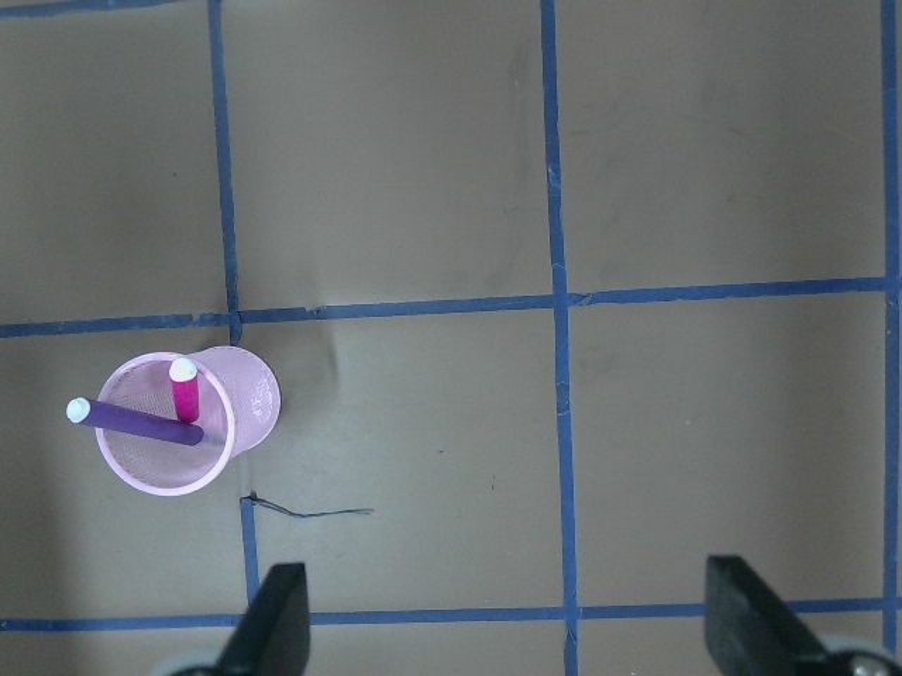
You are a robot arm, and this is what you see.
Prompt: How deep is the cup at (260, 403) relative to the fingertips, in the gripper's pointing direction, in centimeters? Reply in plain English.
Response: Roughly 30.2 centimetres.

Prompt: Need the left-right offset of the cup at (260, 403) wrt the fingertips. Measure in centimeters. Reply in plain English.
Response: That's 15.0 centimetres left.

